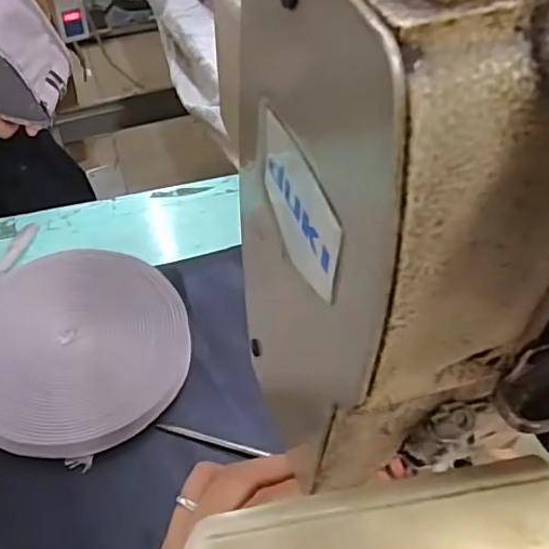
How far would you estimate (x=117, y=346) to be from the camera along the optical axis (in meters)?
0.471

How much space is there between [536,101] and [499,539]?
84mm

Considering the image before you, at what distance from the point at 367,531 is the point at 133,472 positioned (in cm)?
32.6

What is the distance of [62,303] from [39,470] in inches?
5.46

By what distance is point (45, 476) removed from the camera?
41.6cm

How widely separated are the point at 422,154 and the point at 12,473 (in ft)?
1.356

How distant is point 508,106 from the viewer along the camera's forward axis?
0.094 m

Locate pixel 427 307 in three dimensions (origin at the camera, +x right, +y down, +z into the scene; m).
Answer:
(0.026, 0.006, 0.115)

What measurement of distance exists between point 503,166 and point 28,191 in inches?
30.01

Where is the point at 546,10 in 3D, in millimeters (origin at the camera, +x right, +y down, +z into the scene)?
(37, -37, 94)

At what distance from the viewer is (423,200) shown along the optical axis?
98mm

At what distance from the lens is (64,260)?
20.16 inches

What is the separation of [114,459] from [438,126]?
0.398m

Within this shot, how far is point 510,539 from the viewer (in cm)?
12.9

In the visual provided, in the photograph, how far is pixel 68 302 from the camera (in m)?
0.491

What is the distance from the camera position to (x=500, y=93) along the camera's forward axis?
0.093 m

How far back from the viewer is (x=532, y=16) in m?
0.094

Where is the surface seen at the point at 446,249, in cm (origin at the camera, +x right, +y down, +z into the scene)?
(2.7, -0.4, 10.7)
